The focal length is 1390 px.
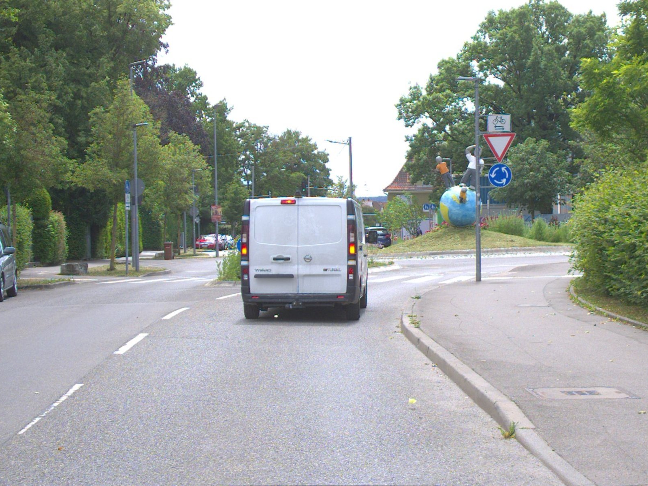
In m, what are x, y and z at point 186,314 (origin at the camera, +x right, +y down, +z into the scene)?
(-2.28, 1.19, 23.09)

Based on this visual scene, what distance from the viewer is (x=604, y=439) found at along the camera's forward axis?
946 cm

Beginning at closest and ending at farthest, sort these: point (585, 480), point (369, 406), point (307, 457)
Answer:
1. point (585, 480)
2. point (307, 457)
3. point (369, 406)

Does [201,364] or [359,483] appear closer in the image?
[359,483]

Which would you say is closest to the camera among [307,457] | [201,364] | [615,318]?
[307,457]

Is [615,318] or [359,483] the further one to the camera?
[615,318]

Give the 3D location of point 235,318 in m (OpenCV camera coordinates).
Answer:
(-1.43, 1.21, 22.48)

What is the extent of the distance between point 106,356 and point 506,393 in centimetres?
568

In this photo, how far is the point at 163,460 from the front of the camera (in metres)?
8.88

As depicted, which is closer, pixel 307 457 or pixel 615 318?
pixel 307 457

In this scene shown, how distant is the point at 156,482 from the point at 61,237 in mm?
50947

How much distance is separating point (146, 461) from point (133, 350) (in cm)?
766

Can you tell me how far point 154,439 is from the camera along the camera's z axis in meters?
9.95

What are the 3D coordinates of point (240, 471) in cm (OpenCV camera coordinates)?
(-52, 142, 869)

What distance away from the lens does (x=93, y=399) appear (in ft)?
39.8

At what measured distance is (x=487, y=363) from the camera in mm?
14062

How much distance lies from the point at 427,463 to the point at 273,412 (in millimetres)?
2499

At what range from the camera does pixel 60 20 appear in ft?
234

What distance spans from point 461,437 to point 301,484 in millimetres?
2213

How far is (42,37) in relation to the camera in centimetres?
7355

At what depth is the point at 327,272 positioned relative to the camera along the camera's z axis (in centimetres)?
2090

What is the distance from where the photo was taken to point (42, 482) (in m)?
8.15

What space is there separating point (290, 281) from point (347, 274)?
853mm
